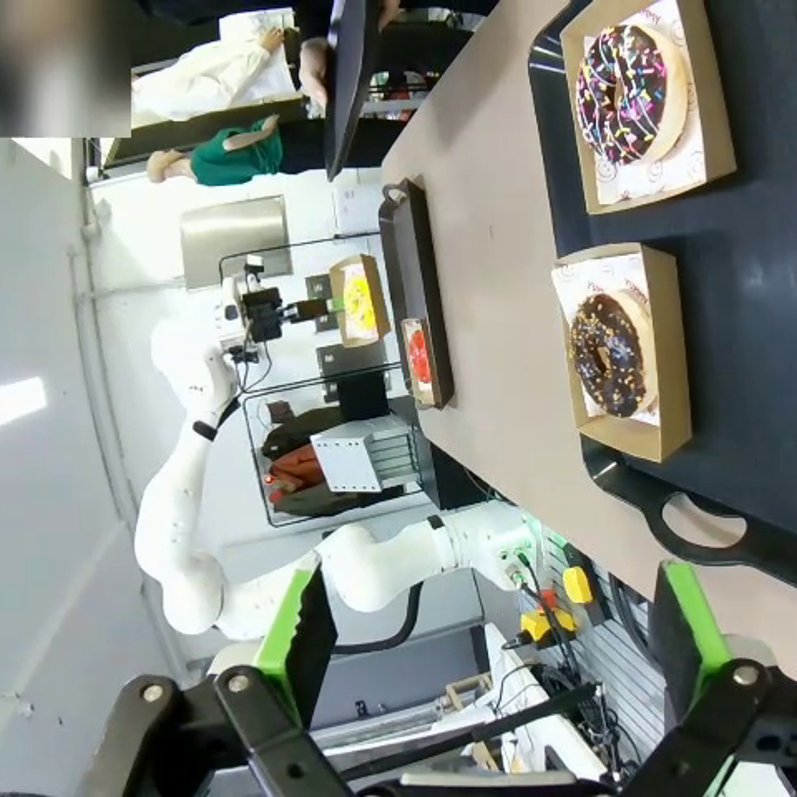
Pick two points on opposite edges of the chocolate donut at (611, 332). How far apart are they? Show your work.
Actual size: about 9.0 cm
Edge pixels: (608, 295), (616, 416)
Apparent size = sqrt((616 - 608)^2 + (416 - 295)^2) = 121 px
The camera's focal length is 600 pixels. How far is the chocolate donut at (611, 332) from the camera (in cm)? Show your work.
Distance from the camera = focal length * actual size / apparent size = 600 * 9.0 / 121 = 44.6 cm
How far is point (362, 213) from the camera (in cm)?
414.0
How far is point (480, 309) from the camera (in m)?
0.781
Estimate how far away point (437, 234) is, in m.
0.902
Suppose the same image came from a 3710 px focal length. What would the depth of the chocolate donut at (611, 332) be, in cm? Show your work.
Distance from the camera = focal length * actual size / apparent size = 3710 * 9.0 / 121 = 276.0 cm
